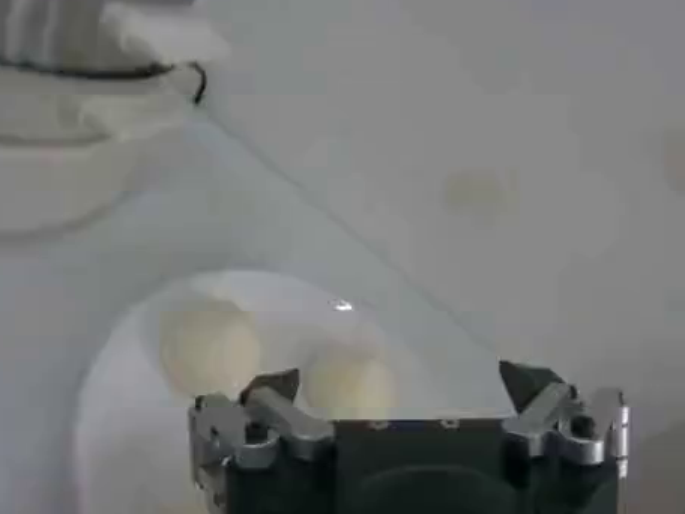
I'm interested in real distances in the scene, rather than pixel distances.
Point (636, 356) to point (562, 104), how far?
=> 12.2 inches
22 inches: is point (179, 430) farther than that from the camera? Return a boolean.
=> false
From the camera, how far is point (562, 104)?
=> 19.6 inches
I need to know which of point (47, 480) and point (636, 356) is farther from the camera.
=> point (636, 356)
